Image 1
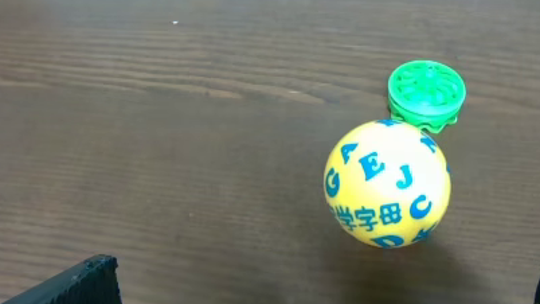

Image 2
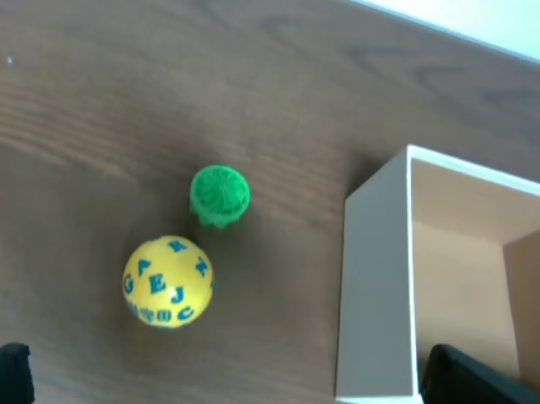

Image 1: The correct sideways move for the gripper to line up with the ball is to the right.
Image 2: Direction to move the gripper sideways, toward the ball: left.
